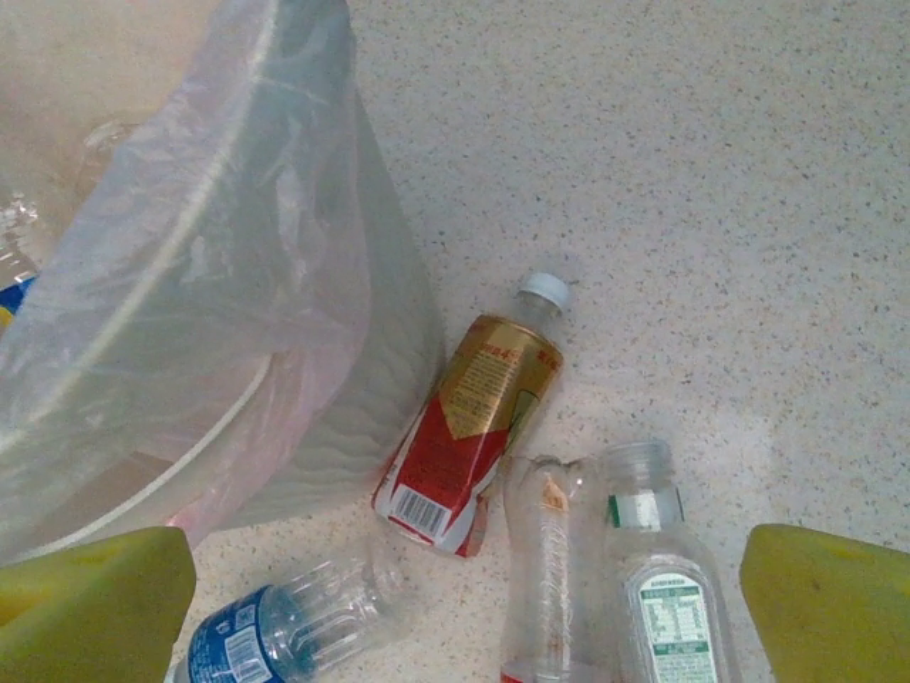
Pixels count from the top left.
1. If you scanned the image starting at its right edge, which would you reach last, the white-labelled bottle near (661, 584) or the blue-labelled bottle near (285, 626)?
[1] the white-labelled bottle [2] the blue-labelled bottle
2
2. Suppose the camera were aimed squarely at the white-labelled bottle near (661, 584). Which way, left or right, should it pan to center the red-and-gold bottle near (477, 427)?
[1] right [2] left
2
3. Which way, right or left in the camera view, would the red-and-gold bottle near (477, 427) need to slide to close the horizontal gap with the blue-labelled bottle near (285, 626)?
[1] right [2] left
2
